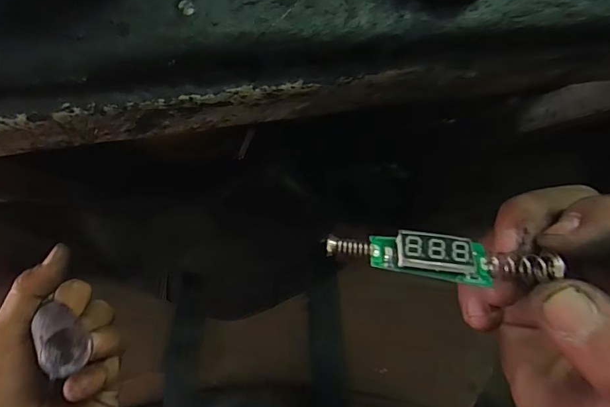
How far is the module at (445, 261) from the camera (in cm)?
14.3
